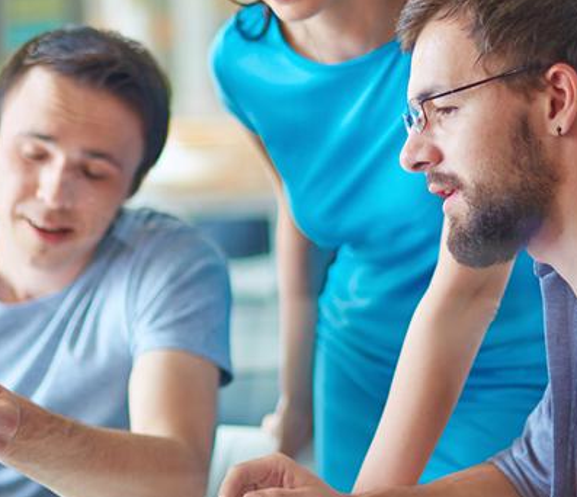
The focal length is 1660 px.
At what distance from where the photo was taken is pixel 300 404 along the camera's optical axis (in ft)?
7.90

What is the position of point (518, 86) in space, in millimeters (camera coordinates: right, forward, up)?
(190, 1392, 134)

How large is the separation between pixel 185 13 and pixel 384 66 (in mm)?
3470

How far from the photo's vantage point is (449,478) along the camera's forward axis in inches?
63.4

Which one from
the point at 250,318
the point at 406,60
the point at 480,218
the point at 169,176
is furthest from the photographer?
the point at 169,176

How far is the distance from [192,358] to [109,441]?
0.78 ft

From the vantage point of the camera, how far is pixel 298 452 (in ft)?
7.74

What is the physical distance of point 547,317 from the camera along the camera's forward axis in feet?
4.97

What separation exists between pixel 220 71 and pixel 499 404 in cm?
58

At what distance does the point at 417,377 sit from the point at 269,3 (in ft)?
1.58

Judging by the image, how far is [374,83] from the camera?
6.75 feet

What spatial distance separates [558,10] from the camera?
1405 mm

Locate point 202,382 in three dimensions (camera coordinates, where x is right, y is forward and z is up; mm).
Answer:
(-97, 1874, -152)

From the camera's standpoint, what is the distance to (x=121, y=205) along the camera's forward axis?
2.04m

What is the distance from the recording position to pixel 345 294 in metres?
2.25

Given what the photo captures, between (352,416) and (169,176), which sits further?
(169,176)

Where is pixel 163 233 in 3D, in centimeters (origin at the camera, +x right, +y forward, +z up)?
(-15, 202, 2)

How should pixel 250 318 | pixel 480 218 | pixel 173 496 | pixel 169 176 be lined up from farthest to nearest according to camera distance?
1. pixel 169 176
2. pixel 250 318
3. pixel 173 496
4. pixel 480 218

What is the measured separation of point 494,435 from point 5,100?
737mm

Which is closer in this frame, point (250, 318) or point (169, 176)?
point (250, 318)

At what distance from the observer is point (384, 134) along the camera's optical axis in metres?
2.07

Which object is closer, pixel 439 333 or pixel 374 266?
pixel 439 333

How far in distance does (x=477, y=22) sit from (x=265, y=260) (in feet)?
9.70
